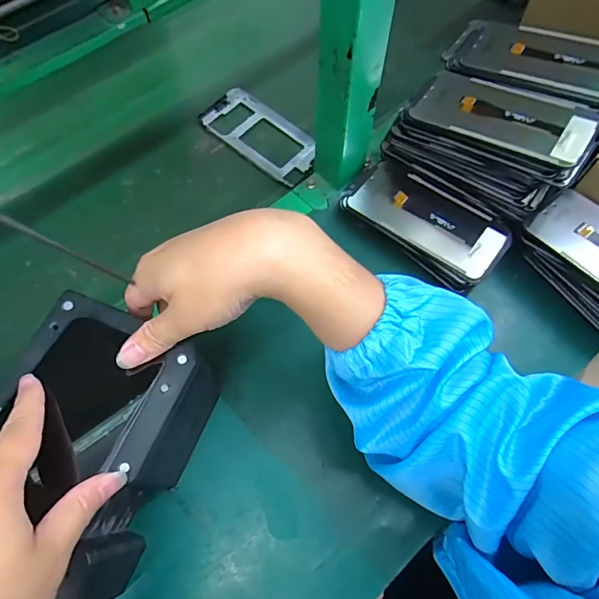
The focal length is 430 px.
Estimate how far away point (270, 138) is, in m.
0.516
